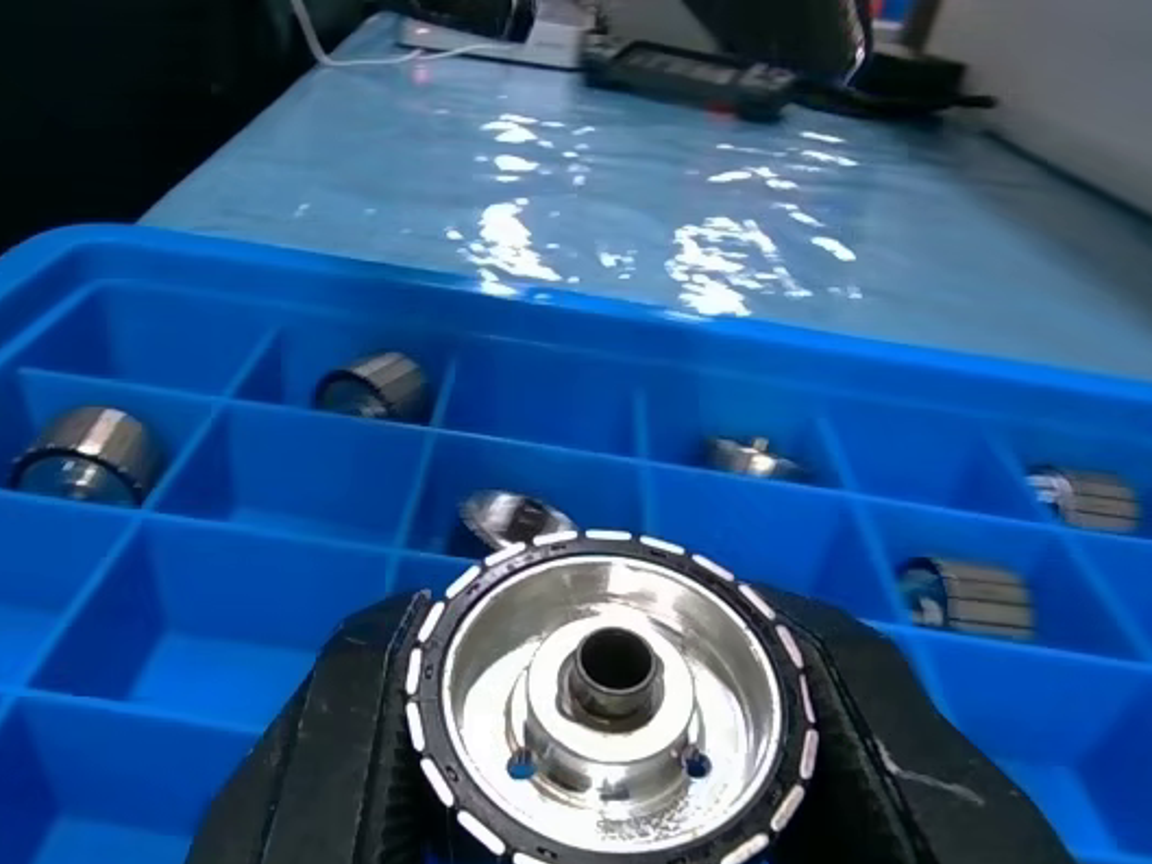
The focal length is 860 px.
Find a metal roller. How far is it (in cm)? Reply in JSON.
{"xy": [613, 730], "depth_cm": 7.1}
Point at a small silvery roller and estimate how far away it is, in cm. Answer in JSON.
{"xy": [94, 455], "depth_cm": 19.6}
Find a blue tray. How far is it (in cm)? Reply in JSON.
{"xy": [14, 745], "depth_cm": 13.5}
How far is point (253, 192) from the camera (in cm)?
46.9
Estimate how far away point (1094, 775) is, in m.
0.185
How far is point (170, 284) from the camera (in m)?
0.253
